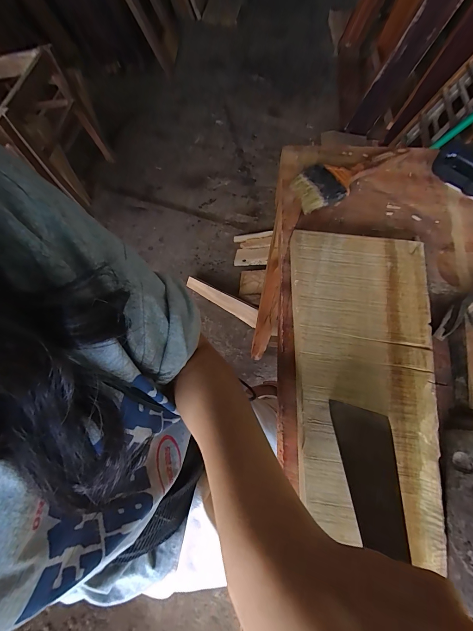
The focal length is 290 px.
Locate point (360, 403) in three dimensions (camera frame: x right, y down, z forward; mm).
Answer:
(100, 71, 232)

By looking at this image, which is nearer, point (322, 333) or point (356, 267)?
point (322, 333)

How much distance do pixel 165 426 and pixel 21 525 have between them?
127mm

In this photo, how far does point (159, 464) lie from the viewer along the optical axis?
1.110ft

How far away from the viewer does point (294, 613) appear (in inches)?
4.19

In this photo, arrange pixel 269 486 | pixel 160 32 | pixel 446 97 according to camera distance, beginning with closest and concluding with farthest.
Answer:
pixel 269 486, pixel 446 97, pixel 160 32

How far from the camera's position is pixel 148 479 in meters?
0.320

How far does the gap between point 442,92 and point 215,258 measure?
1364 millimetres

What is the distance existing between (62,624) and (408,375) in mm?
1224

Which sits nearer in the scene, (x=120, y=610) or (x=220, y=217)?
(x=120, y=610)

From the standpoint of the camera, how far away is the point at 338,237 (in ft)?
0.980

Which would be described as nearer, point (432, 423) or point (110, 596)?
point (432, 423)

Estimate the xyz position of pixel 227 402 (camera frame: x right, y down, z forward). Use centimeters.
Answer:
(-0.7, 6.8, 22.5)

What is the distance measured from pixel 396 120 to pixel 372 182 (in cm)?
204.5

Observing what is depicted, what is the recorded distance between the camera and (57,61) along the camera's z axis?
40.57 inches

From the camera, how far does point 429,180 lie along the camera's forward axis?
367 mm

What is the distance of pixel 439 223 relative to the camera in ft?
1.107

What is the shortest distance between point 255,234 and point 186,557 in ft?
4.001

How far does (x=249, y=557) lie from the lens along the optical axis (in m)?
0.126

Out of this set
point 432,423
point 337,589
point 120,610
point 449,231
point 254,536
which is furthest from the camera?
point 120,610

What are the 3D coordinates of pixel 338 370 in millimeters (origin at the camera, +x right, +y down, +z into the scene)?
(86, 47, 243)

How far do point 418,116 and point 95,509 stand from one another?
2.152 metres

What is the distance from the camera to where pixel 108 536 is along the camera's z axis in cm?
25.8
